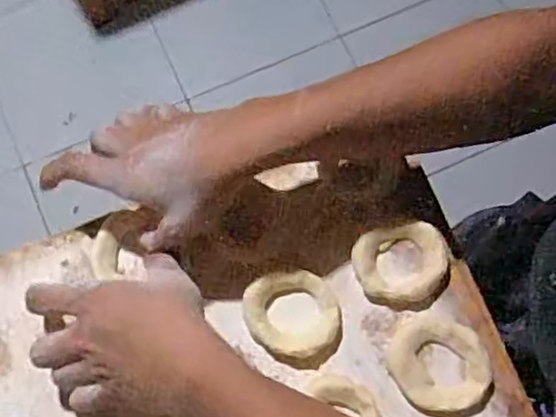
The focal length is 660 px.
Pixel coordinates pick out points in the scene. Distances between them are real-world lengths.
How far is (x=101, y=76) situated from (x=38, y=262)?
1245 mm

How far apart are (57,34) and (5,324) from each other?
49.29 inches

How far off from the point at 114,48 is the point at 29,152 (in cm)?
35.7

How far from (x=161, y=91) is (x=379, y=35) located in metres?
0.584

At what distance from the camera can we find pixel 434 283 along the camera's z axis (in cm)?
46.9

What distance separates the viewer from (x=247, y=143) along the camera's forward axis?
408 millimetres

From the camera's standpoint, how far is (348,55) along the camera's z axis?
1.717 m

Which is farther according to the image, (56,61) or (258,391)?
(56,61)

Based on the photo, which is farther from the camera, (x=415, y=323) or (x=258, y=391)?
(x=415, y=323)

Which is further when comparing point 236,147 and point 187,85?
point 187,85

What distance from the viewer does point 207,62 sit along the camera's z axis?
1688mm

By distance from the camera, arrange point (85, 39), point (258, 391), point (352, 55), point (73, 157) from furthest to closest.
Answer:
point (352, 55)
point (85, 39)
point (73, 157)
point (258, 391)

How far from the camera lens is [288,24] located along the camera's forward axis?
1.698m

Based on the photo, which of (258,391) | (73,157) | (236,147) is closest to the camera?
(258,391)

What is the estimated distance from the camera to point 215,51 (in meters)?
1.702

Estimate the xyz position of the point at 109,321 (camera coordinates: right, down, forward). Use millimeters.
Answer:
(-99, 67, 391)

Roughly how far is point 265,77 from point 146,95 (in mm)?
306

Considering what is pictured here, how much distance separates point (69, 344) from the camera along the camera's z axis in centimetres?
42.1

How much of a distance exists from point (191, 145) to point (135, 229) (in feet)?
0.330

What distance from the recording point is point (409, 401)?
0.458m

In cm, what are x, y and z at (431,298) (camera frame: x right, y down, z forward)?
(11.1, 6.5, 47.4)

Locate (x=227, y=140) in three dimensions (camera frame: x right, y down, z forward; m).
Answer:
(-0.031, -0.042, 0.411)

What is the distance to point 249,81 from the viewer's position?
5.602 ft
